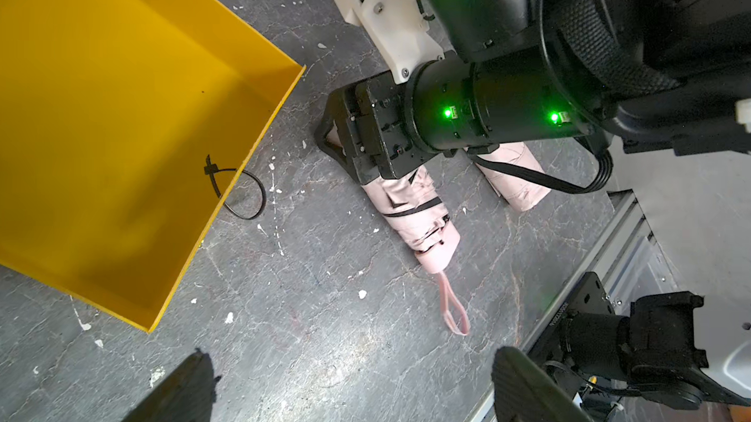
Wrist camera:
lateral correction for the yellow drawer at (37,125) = Left
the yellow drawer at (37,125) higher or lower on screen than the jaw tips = Higher
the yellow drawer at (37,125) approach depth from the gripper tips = 6.0 in
